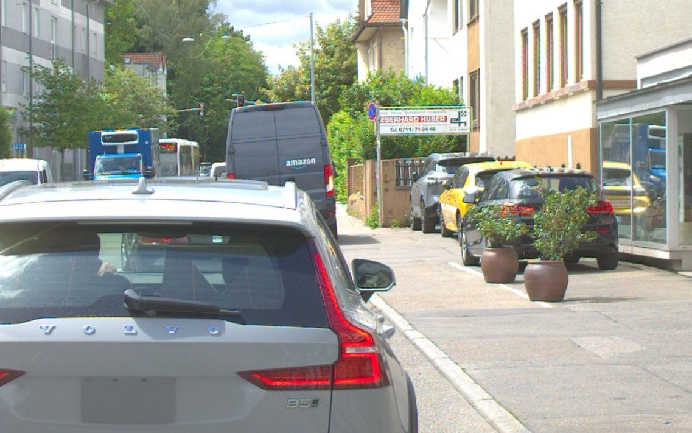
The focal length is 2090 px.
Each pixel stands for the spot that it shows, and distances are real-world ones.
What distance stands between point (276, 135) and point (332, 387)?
33.1 m

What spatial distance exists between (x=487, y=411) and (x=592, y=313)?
8.39 metres

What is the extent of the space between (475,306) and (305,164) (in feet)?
54.5

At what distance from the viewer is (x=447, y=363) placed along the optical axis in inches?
656

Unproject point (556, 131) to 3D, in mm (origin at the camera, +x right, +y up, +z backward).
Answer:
(4390, 1755, -43720)

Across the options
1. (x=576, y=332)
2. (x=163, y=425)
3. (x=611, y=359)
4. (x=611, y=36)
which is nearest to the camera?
(x=163, y=425)

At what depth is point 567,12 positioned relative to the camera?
139ft

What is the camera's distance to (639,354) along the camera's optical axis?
55.5ft

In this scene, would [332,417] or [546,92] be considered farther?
[546,92]

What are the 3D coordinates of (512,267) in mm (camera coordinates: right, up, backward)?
(2119, -645, -26653)

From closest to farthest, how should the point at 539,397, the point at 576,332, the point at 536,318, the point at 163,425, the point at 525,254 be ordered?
the point at 163,425
the point at 539,397
the point at 576,332
the point at 536,318
the point at 525,254

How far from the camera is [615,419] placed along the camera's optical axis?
12602 mm

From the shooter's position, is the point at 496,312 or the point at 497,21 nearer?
the point at 496,312

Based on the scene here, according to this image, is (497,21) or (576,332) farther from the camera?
(497,21)

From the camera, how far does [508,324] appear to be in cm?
2027

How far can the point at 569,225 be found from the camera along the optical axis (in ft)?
75.3

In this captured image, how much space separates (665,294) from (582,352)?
22.0 ft

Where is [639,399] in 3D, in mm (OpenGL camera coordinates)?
(1897, -1175, -13595)

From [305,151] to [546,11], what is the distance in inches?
337

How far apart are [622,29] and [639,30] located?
0.29 meters

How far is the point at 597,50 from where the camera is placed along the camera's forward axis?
3908 cm

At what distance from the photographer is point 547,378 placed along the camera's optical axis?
15119mm

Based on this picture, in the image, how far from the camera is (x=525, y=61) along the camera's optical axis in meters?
53.1
